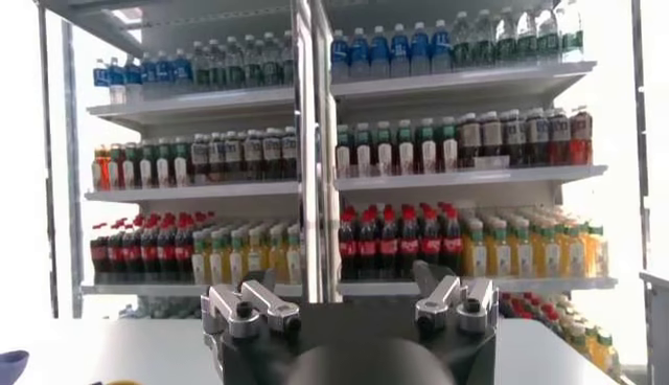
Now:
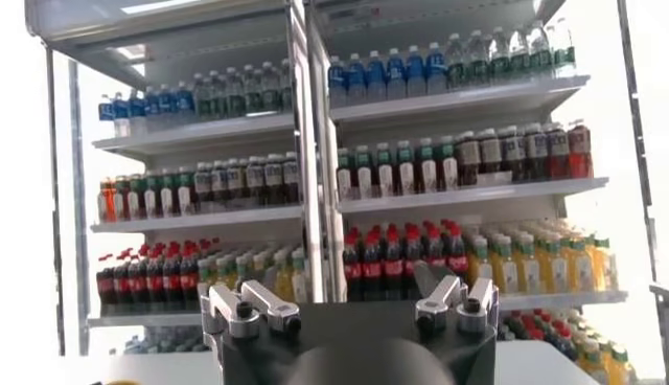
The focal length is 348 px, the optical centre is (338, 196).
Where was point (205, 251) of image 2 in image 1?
[200, 224]
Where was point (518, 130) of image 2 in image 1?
[521, 114]
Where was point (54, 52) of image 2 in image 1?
[47, 11]
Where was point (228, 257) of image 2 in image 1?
[223, 231]
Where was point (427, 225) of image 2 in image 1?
[423, 206]
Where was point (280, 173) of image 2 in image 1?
[279, 147]
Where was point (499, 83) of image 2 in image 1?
[504, 65]
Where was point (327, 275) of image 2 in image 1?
[322, 252]
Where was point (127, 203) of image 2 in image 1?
[121, 172]
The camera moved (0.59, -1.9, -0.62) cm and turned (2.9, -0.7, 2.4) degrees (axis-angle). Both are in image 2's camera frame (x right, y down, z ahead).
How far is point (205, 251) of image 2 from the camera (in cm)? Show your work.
Same point in image 1: (200, 224)
Lens distortion: small
Corrected for the turn = (200, 224) rotated by (-2.9, 0.7, -2.4) degrees = (206, 247)
Parallax in y = 247 - 251 = -4 px, too small to triangulate
Estimated depth ~ 137.7 cm
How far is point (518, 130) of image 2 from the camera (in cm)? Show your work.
Same point in image 1: (521, 114)
Lens distortion: small
Corrected for the turn = (521, 114) rotated by (-2.9, 0.7, -2.4) degrees = (521, 124)
Parallax in y = 124 - 130 = -6 px, too small to triangulate
Estimated depth ~ 117.3 cm
